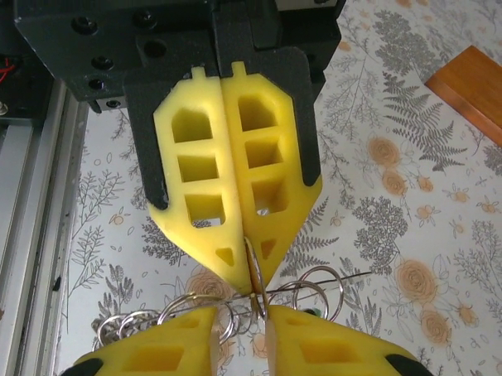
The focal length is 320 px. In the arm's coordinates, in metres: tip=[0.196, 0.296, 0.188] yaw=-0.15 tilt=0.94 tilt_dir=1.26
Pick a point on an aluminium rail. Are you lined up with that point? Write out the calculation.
Aluminium rail: at (13, 248)
Spot straight below the gripper: (194, 350)
Error right in the image ≈ -0.147 m
Error up in the image ≈ 0.074 m
Image right, in the arm's axes = (cos(yaw), sin(yaw)) = (cos(-0.15), sin(-0.15)) = (0.989, -0.149)
Image up, in the arm's axes = (-sin(yaw), cos(yaw)) = (0.149, 0.989)
Move = error right * image right + error up * image up = -0.147 * (0.989, -0.149) + 0.074 * (0.149, 0.989) = (-0.134, 0.095) m
Target = tip + move = (0.196, 0.296) + (-0.134, 0.095) = (0.062, 0.391) m
Distance to move = sqrt((-0.134)^2 + 0.095^2) = 0.164 m
Lined up (within 0.02 m)? 0.164 >= 0.02, so no
